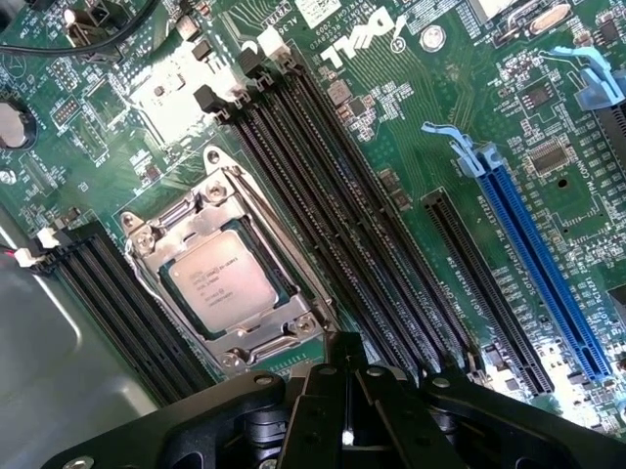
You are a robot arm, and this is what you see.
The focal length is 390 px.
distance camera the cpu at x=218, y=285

About 171 mm.

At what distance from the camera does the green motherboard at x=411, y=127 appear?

About 139 mm.

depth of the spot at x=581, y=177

About 131 mm.

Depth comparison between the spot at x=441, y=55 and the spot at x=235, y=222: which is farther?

The spot at x=235, y=222.

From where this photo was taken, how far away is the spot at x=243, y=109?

About 147 mm.

